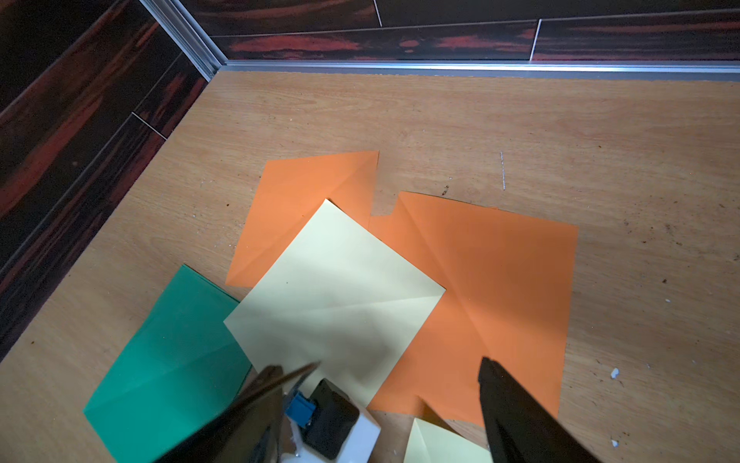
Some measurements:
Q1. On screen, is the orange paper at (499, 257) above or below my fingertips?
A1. above

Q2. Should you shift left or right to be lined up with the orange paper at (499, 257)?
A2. right

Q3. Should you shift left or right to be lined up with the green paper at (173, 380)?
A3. left

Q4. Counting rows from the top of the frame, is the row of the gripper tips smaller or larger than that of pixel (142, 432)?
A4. smaller

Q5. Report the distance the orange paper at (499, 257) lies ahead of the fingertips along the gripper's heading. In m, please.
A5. 0.163 meters

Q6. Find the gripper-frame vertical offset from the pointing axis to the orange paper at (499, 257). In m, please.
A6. down: 0.054 meters

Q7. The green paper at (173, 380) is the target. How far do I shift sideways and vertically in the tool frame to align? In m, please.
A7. left: 0.240 meters and down: 0.198 meters

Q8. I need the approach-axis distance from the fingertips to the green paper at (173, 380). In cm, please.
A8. 13.6 centimeters

